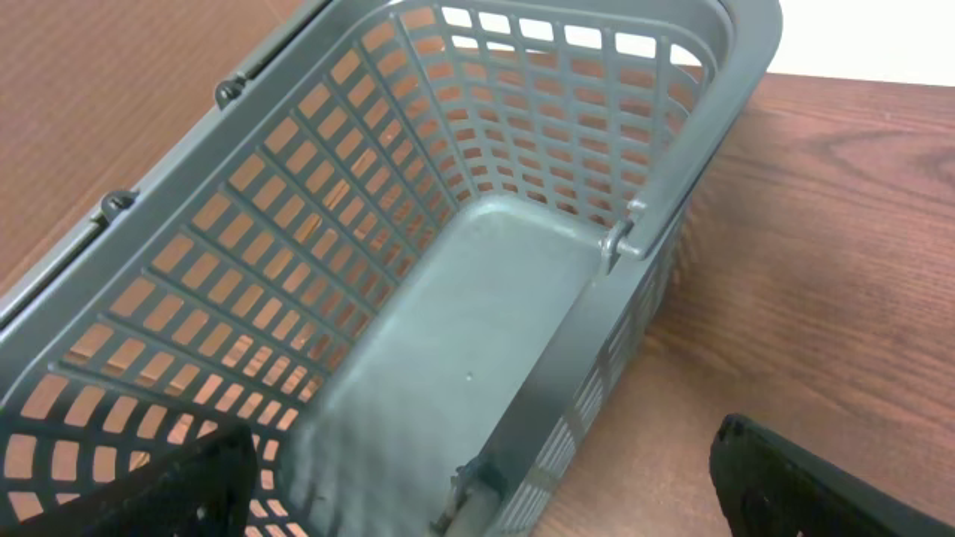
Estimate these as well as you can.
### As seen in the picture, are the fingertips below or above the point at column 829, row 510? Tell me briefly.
In the picture, the fingertips are above the point at column 829, row 510.

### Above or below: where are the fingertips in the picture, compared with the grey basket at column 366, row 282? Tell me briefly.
In the picture, the fingertips are below the grey basket at column 366, row 282.

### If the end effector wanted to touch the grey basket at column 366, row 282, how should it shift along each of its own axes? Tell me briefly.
It's 111 millimetres left, 145 millimetres down and 344 millimetres forward.

